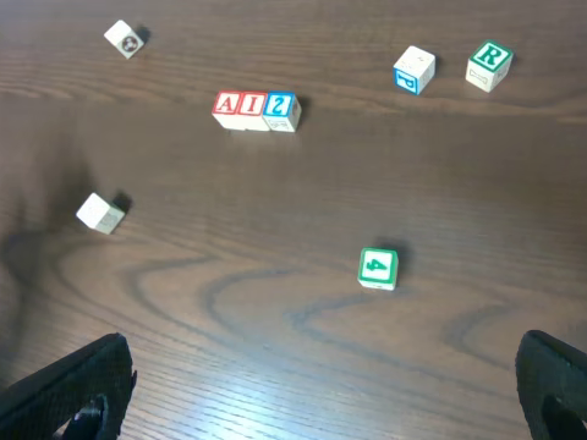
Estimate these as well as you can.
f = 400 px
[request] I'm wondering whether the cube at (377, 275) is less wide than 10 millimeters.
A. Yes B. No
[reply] B.
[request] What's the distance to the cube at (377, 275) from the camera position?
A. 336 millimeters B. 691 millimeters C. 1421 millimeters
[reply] A.
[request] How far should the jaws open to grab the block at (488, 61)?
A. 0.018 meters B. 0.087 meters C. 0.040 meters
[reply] C.
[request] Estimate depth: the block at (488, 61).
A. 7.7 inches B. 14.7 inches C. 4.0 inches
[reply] B.
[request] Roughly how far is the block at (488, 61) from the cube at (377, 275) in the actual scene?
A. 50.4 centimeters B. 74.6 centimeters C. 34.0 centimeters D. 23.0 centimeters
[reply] D.
